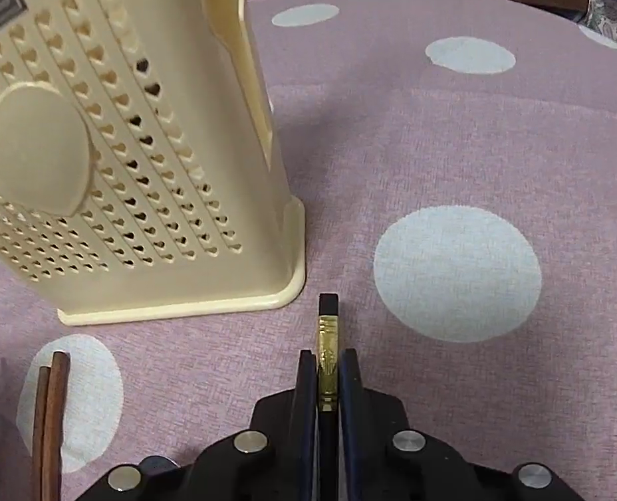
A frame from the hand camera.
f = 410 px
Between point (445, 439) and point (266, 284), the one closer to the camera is point (445, 439).
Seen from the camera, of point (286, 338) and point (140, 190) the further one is point (286, 338).
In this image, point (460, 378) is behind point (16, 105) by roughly 0.049 m.
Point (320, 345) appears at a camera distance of 0.134 m.
